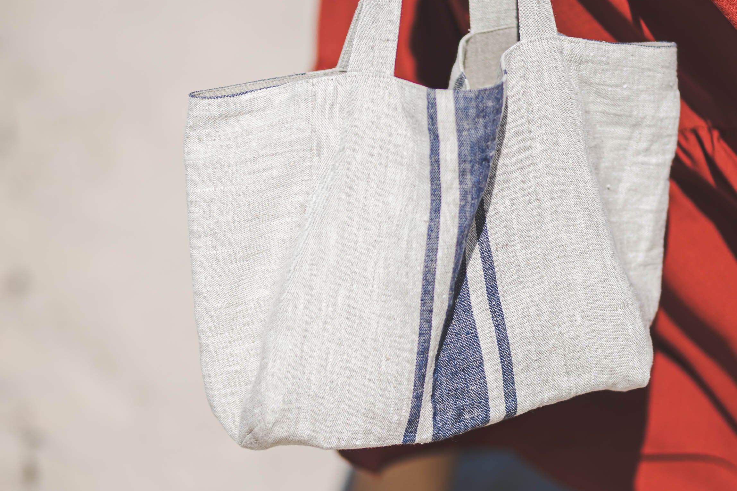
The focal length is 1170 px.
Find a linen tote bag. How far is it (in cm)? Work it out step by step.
Pixel: (432, 207)
Endpoints: (258, 448), (555, 28)
Apparent span = √((555 - 258)² + (448 - 28)²) = 514 px
Real span ≈ 34.0 cm
Depth = focal length × real span / apparent span = 1170 × 34.0 / 514 = 77.4 cm
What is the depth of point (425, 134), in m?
0.760
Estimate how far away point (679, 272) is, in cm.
94.5
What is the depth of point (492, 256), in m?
0.792
